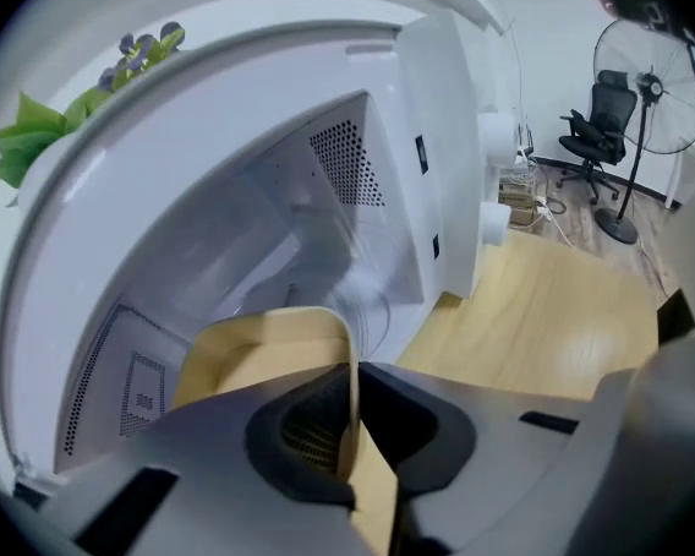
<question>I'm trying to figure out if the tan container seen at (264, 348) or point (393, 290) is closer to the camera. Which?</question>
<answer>The tan container seen at (264, 348) is in front.</answer>
